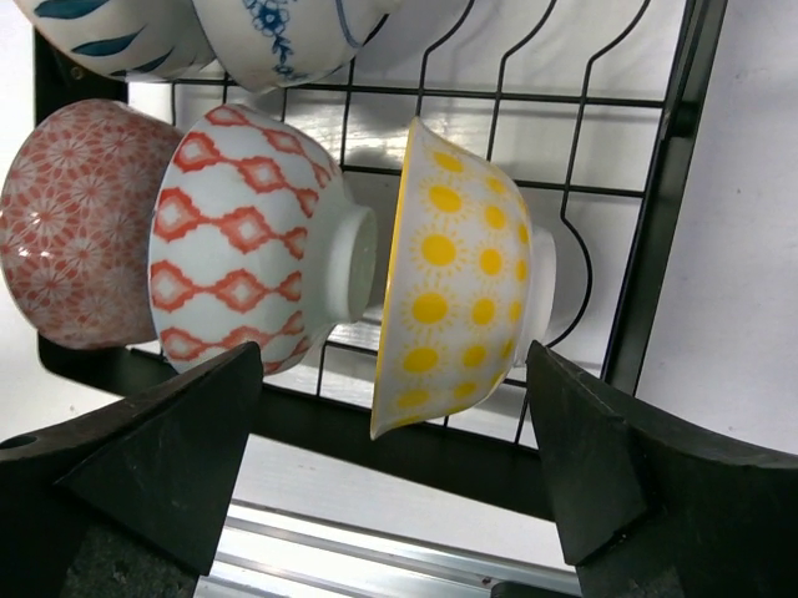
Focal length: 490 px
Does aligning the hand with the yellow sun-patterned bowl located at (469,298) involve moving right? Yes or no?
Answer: yes
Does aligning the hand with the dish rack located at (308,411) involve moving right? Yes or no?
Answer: no
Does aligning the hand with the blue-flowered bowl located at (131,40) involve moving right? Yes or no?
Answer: no
